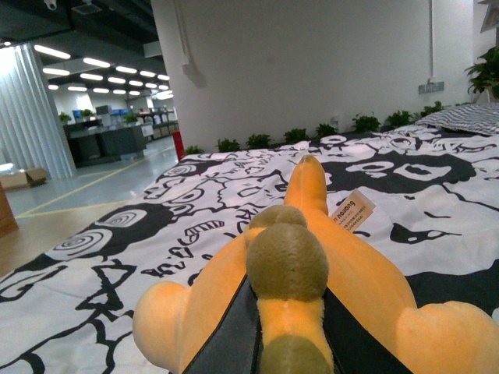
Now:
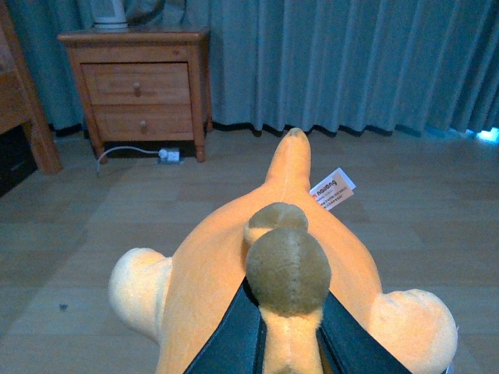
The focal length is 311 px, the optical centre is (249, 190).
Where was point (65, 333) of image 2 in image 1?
out of view
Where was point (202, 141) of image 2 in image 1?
hidden
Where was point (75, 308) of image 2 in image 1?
out of view
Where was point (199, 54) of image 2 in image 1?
hidden
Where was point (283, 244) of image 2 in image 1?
moved
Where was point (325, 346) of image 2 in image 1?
on the gripper
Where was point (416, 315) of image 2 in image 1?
moved
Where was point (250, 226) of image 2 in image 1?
moved
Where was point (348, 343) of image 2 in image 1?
on the gripper
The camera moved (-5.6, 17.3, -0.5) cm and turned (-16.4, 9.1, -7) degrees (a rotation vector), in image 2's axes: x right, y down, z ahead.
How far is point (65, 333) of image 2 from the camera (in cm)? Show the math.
In image 1: out of view, so can't triangulate
Depth by eye ~ 65.6 cm
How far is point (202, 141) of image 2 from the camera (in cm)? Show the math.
In image 1: hidden, so can't triangulate
Depth by eye ~ 133.2 cm
